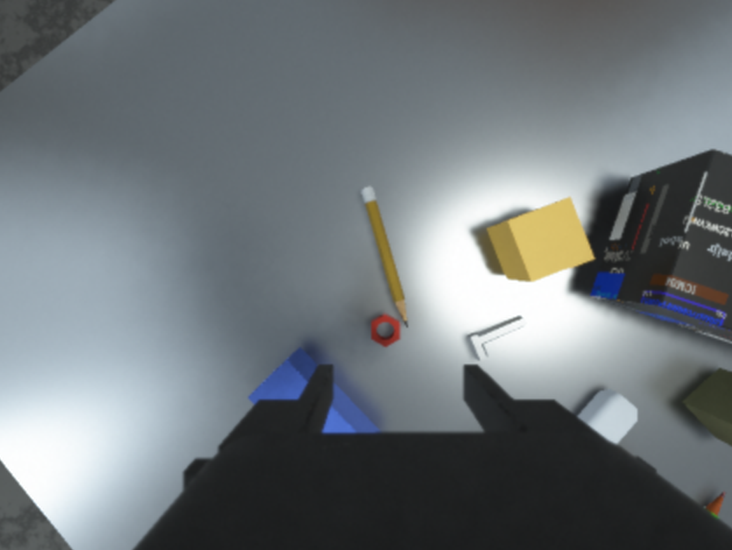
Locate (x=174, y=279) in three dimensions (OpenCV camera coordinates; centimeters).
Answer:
(-13.4, 0.3, 24.1)

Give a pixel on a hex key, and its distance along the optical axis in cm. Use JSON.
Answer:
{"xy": [492, 333], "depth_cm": 22.3}

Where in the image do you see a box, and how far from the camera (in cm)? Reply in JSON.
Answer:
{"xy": [725, 254], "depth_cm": 16.6}

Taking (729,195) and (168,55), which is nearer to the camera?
(729,195)

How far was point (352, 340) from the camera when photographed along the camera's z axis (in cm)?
23.6

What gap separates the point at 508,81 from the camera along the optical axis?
0.23 meters

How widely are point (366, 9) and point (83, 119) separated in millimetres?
213

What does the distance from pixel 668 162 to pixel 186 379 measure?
1.220 feet

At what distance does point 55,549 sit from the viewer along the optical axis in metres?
0.92

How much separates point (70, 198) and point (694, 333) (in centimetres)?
44.9

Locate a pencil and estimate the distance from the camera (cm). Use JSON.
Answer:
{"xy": [384, 251], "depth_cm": 22.5}

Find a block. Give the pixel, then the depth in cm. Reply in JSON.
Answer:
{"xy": [541, 242], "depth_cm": 18.9}

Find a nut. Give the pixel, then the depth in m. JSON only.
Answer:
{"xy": [384, 338], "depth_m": 0.228}

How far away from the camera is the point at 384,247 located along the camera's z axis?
0.739 feet

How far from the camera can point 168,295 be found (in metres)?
0.24

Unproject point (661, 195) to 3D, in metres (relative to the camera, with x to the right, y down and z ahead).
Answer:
(0.178, -0.048, 0.191)

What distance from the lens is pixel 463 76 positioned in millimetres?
227

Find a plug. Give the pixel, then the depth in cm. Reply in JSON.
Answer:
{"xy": [610, 414], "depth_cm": 21.2}

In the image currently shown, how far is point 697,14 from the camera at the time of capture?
0.714 ft

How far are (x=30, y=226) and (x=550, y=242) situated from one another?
13.73 inches

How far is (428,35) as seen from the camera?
0.745 ft
